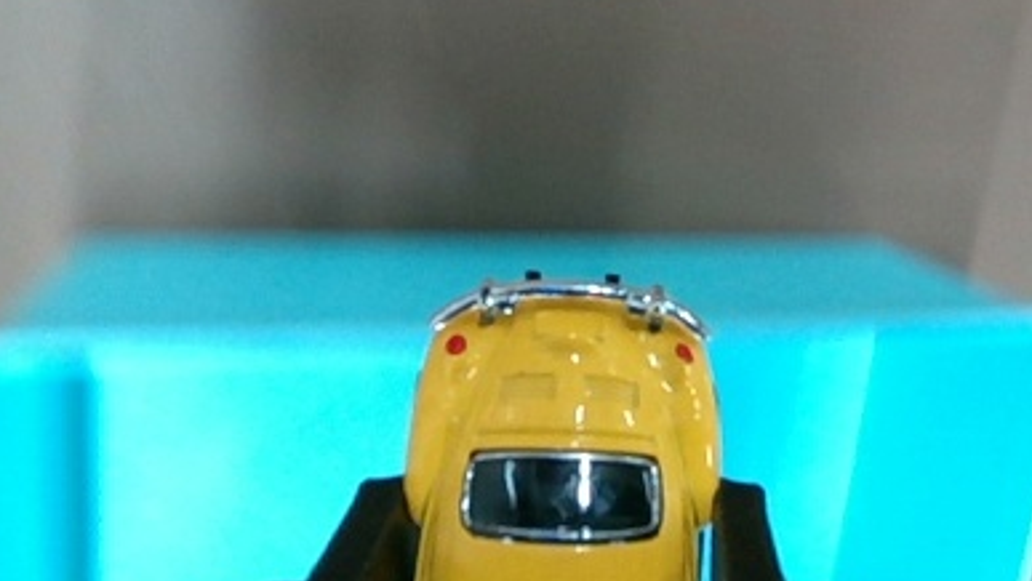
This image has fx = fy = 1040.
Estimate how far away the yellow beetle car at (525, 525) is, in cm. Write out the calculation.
Physical span ≈ 4.0 cm
Endpoints: (420, 525), (705, 525)
Apparent span = 705 − 420 = 285 px
Depth = focal length × physical span / apparent span = 1040 × 4.0 / 285 = 14.6 cm
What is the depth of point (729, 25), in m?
0.332
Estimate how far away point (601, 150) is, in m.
0.330
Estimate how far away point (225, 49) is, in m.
0.294
